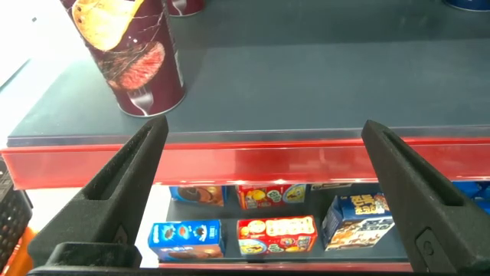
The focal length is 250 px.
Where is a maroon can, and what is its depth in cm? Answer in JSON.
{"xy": [121, 25], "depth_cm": 17.1}
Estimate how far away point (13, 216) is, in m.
0.280
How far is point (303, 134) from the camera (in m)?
0.208
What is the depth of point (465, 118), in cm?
21.1
